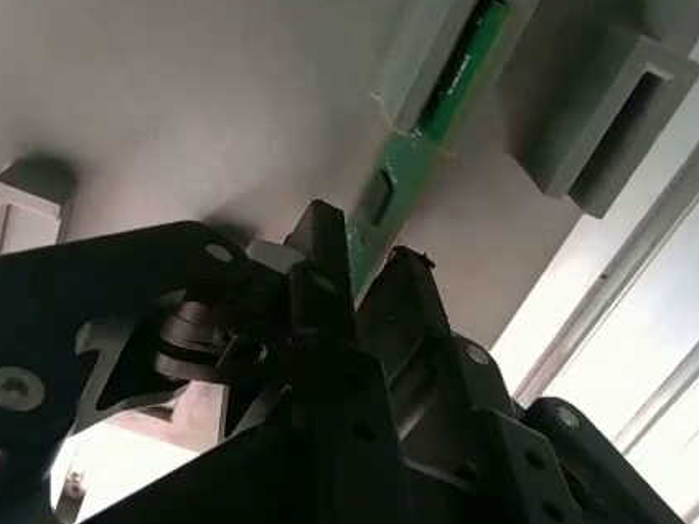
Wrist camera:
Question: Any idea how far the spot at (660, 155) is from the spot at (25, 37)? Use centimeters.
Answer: 15.4 centimeters

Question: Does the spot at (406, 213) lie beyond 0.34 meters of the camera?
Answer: no

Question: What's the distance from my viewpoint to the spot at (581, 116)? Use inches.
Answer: 5.6 inches

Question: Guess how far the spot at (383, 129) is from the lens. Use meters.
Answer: 0.157 meters

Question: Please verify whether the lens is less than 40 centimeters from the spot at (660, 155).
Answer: yes

